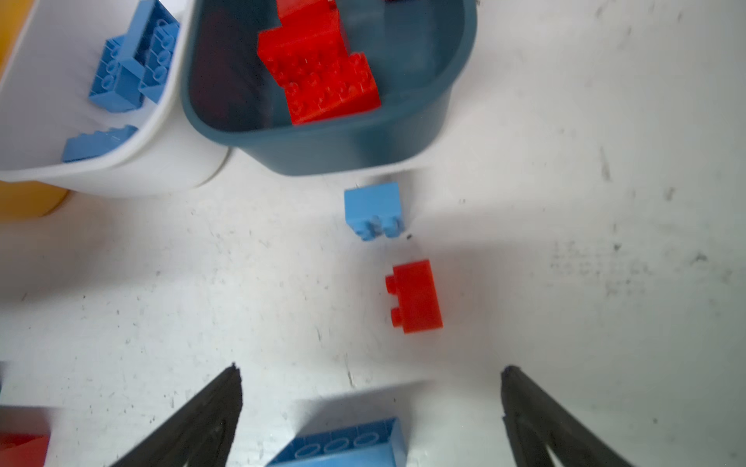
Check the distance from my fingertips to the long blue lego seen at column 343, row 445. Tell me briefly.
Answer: 62 mm in a straight line.
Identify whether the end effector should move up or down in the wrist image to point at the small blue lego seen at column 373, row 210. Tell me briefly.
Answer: Up, as the camera sees it.
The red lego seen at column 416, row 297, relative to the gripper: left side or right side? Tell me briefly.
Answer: Right, judging by the image.
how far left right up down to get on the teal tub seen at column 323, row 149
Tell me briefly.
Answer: 25 mm to the left and 60 mm up, roughly.
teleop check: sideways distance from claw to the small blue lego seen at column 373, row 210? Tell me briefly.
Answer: Should be 3 mm to the right.
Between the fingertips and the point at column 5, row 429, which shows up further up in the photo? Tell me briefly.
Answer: The fingertips are further up in the photo.
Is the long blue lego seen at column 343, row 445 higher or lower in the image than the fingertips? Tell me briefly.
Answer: The long blue lego seen at column 343, row 445 is lower in the image.
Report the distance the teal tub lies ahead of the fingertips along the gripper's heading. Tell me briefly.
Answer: 85 mm forward.
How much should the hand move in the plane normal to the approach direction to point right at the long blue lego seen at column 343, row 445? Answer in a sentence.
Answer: The alignment correction needed for the long blue lego seen at column 343, row 445 in the end effector's frame is 13 mm to the left and 60 mm down.
